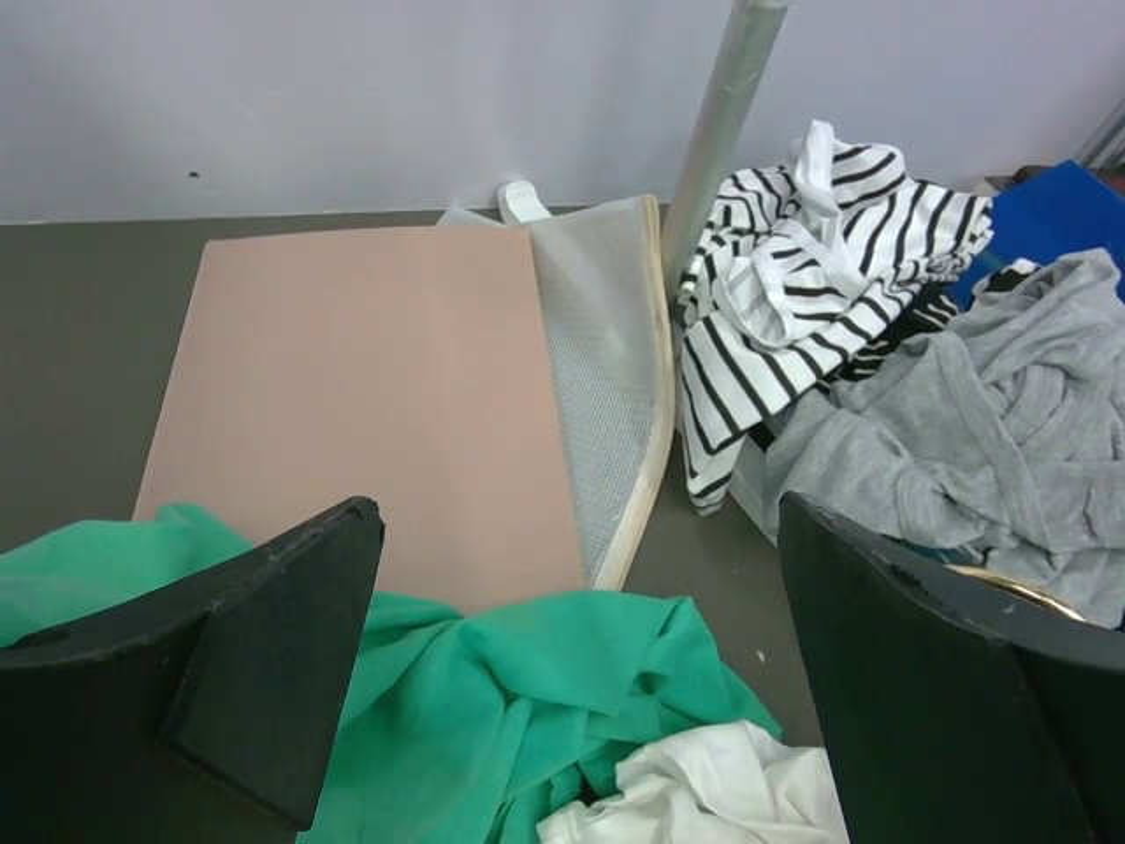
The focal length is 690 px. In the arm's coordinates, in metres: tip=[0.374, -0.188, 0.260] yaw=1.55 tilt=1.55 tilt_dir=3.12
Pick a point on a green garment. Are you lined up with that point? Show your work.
Green garment: at (475, 704)
Going straight down, the gripper lands at: (504, 726)
Error right in the image ≈ -0.013 m
Error up in the image ≈ 0.008 m
Image right, in the arm's axes = (cos(yaw), sin(yaw)) = (cos(1.55), sin(1.55)) = (0.021, 1.000)
Image up, in the arm's axes = (-sin(yaw), cos(yaw)) = (-1.000, 0.021)
Move = error right · image right + error up · image up = -0.013 · (0.021, 1.000) + 0.008 · (-1.000, 0.021) = (-0.008, -0.013) m
Target = tip + move = (0.374, -0.188) + (-0.008, -0.013) = (0.366, -0.201) m
Length of the move = √((-0.008)² + (-0.013)²) = 0.015 m
Lined up (within 0.02 m)? 0.015 < 0.02, so yes
